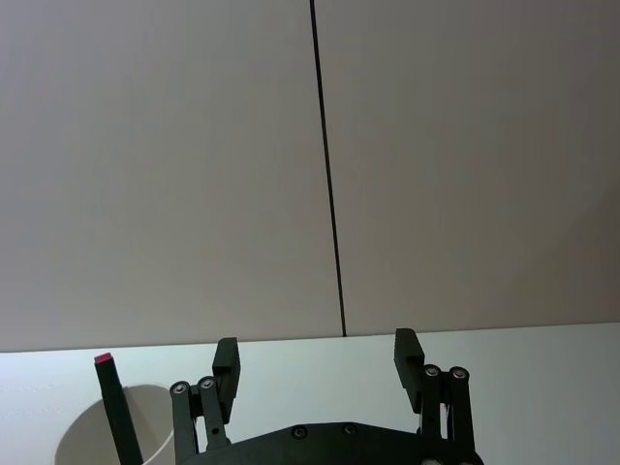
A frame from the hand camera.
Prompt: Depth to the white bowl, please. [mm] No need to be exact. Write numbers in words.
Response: two hundred ninety-one millimetres

